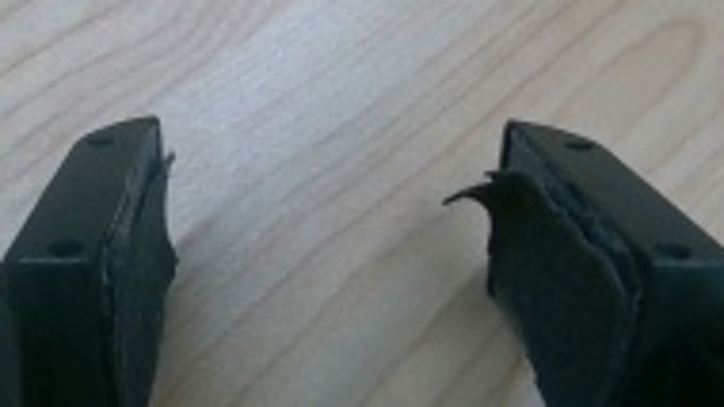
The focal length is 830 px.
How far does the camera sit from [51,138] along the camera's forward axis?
0.113 metres

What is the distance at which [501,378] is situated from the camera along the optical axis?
0.106 metres

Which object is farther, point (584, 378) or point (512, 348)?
point (512, 348)

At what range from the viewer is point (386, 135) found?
120 mm

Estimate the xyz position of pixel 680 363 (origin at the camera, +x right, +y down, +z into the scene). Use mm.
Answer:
(27, 14, 73)

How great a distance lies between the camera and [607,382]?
7.5cm

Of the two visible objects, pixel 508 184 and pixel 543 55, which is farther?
pixel 543 55

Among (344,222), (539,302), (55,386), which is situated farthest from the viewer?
(344,222)

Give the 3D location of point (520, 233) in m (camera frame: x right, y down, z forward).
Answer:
(0.017, 0.003, 0.093)

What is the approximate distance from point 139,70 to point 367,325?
5.1 centimetres

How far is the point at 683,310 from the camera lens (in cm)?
7.2

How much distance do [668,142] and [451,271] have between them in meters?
0.039

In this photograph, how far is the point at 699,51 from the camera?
13.3cm

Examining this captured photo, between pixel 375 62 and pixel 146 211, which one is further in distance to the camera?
pixel 375 62

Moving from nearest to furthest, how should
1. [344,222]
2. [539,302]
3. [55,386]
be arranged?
[55,386] → [539,302] → [344,222]

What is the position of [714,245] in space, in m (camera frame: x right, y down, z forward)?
(0.030, 0.004, 0.074)

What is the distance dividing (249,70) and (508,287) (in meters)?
0.049

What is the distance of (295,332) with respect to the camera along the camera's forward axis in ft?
0.345

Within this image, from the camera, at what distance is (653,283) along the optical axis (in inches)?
2.77

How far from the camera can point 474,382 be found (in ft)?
0.345

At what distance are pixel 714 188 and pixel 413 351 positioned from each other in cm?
5.0

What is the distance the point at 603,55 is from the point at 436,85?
27 millimetres

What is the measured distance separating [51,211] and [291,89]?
0.176ft
